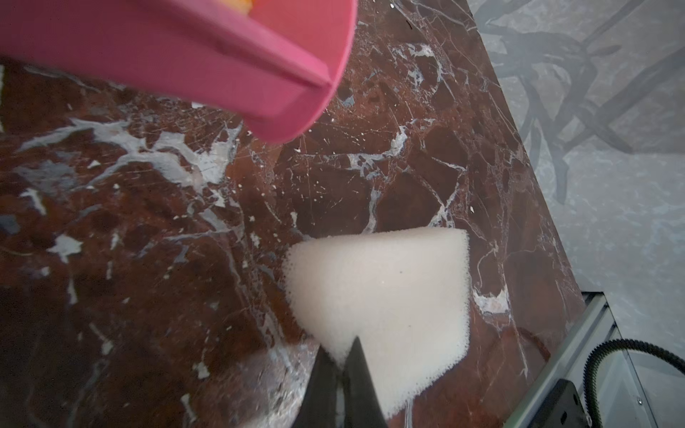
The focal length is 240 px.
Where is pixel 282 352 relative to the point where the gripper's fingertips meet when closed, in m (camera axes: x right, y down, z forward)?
(-0.034, 0.025, 0.044)

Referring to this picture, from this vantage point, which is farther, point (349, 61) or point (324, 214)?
point (349, 61)

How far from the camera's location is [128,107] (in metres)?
0.131

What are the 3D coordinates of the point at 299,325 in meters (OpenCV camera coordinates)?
(-0.025, 0.064, 0.147)

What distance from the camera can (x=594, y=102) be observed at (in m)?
0.367

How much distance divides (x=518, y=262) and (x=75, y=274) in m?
0.385

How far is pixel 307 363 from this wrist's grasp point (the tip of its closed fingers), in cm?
6.3

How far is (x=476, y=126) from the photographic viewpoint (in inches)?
12.75

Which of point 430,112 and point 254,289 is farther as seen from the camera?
point 430,112

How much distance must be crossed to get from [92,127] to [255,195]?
8.4 centimetres

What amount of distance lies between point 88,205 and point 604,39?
1.978 ft

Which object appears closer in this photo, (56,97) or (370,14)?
(56,97)

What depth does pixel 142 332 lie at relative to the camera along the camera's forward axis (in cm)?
11.2

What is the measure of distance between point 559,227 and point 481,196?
0.263 m

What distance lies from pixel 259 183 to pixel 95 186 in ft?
0.256

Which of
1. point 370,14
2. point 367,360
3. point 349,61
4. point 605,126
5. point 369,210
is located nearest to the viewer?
point 367,360

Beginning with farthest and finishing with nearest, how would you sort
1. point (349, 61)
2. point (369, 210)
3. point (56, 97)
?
point (349, 61)
point (369, 210)
point (56, 97)

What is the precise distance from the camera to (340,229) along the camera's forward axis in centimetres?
17.9

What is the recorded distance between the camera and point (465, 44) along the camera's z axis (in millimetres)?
371

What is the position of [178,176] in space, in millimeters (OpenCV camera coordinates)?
(-92, -19, 135)

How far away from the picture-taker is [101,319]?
10.7cm

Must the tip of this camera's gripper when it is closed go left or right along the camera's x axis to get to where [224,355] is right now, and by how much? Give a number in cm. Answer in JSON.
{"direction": "left", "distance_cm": 6.1}

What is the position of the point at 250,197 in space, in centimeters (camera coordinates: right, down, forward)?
(-5.7, -0.9, 15.2)

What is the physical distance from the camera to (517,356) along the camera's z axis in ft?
0.810

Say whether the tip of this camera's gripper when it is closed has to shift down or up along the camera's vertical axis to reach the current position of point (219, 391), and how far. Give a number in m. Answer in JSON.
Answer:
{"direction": "down", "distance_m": 0.034}

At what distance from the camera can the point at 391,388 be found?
102 mm

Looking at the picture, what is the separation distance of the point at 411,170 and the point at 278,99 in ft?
0.646
